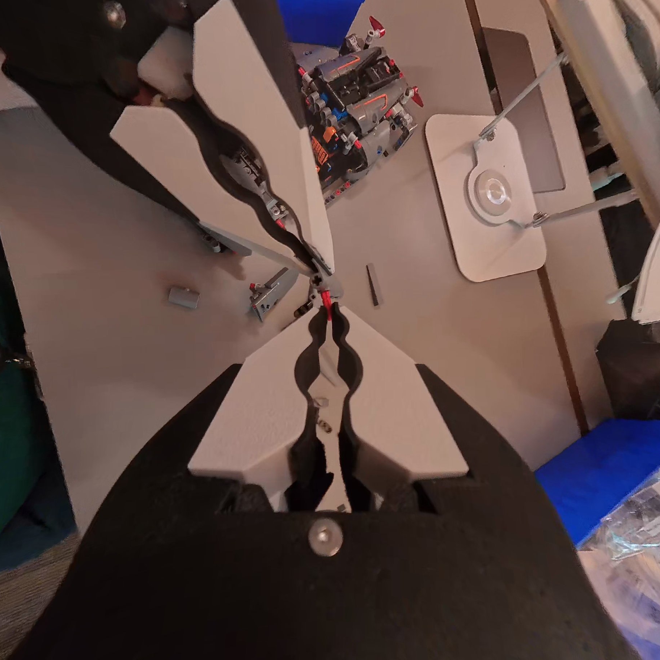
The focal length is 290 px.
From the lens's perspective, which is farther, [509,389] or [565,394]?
[565,394]

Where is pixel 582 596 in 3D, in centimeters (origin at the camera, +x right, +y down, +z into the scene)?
(4.0, 4.2, 4.6)

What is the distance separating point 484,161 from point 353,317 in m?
0.42

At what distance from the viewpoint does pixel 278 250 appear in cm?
13.8

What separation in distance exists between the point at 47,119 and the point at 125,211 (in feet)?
0.30

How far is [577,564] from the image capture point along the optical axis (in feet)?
0.16

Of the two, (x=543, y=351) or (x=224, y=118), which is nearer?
(x=224, y=118)

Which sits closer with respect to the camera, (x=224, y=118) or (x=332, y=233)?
(x=224, y=118)

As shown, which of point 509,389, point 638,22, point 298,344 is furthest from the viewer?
point 509,389

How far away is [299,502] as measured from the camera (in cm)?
27.5

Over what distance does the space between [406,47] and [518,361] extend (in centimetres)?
44.1

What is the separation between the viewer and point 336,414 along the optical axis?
1.000 ft

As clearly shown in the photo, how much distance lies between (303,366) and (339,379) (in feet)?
0.70

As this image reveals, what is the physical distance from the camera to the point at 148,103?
0.12 meters

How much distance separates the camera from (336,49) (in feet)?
1.17

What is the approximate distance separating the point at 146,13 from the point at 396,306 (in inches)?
11.55

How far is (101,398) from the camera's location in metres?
0.24

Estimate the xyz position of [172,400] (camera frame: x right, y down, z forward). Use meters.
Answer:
(-0.139, 0.063, 0.256)

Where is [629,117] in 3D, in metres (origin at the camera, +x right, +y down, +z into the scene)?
(0.237, -0.167, 0.235)

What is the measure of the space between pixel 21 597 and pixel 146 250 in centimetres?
109.7

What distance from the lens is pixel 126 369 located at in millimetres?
247

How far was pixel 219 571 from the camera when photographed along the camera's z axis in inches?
1.75

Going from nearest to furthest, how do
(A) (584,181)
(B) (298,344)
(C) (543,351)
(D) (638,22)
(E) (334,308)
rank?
(B) (298,344), (E) (334,308), (D) (638,22), (C) (543,351), (A) (584,181)
